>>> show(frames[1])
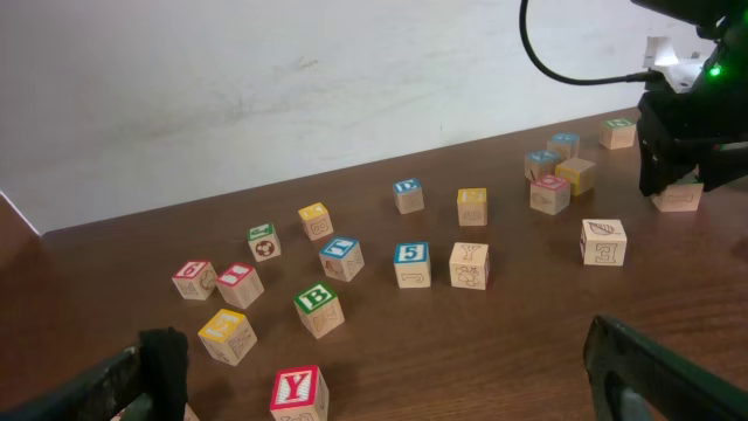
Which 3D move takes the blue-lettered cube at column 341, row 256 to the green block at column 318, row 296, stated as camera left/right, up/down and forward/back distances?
Left by 1.6 centimeters, down by 2.9 centimeters, back by 4.2 centimeters.

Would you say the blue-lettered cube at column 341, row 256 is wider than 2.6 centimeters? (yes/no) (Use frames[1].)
Yes.

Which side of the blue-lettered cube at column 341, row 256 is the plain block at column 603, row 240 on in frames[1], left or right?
Right.

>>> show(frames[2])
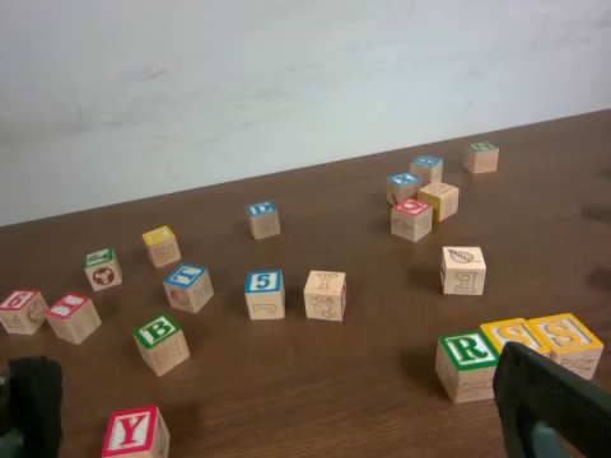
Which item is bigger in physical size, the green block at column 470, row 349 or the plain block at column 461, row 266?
The plain block.

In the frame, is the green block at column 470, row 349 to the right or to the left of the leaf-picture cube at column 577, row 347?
Left.

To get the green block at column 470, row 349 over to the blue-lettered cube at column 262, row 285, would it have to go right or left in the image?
Left.

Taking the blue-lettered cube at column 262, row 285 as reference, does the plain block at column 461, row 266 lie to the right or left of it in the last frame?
Right.

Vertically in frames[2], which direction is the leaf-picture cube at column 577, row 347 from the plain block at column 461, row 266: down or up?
Down.

